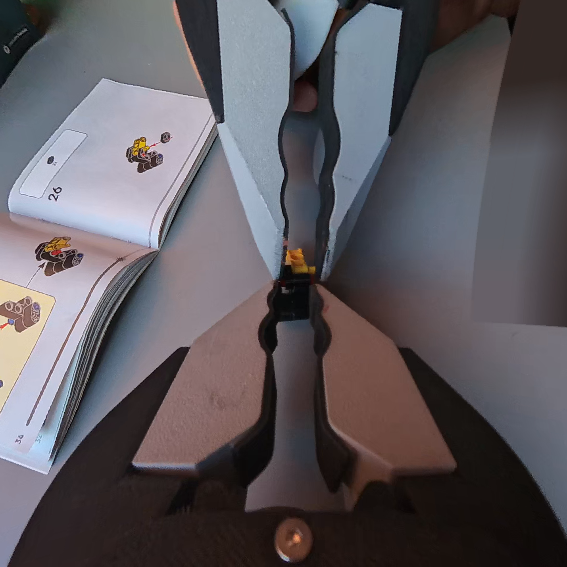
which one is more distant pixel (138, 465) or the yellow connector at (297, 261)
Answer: yellow connector at (297, 261)
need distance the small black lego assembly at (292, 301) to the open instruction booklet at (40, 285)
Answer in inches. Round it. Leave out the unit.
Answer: 5
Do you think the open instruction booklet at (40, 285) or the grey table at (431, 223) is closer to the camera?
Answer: open instruction booklet
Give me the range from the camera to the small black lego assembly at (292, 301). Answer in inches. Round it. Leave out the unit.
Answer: 6
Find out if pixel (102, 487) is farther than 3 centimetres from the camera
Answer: yes
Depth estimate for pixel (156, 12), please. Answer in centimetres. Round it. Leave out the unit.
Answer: 29
